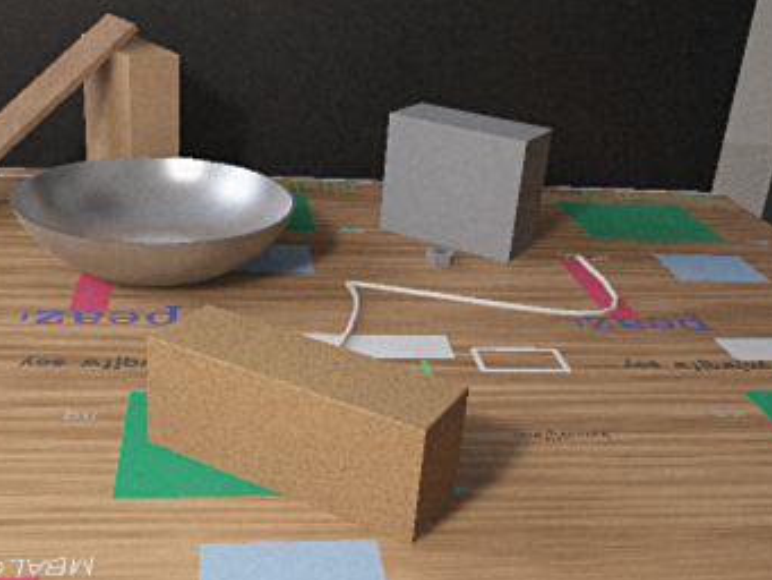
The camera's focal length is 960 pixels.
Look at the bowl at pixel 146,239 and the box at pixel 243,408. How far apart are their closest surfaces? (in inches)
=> 4.1
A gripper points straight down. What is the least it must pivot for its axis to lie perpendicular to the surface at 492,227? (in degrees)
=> 90
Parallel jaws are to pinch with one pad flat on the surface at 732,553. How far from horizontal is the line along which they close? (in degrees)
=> 90
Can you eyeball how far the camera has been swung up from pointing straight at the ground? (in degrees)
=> 67
